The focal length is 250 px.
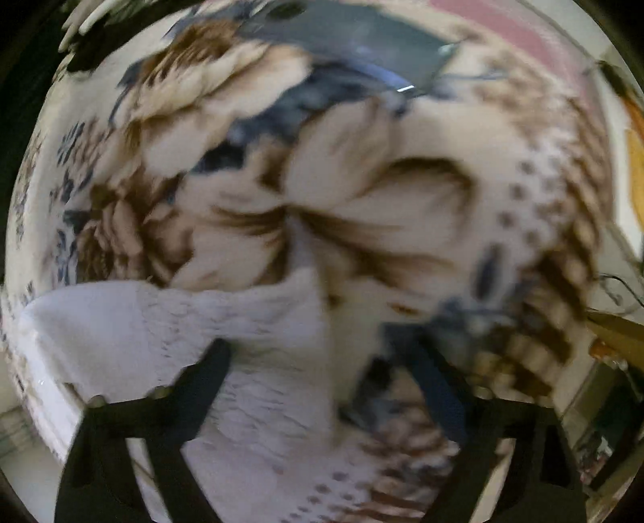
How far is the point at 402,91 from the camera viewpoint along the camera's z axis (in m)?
0.068

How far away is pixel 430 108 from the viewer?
0.220 feet
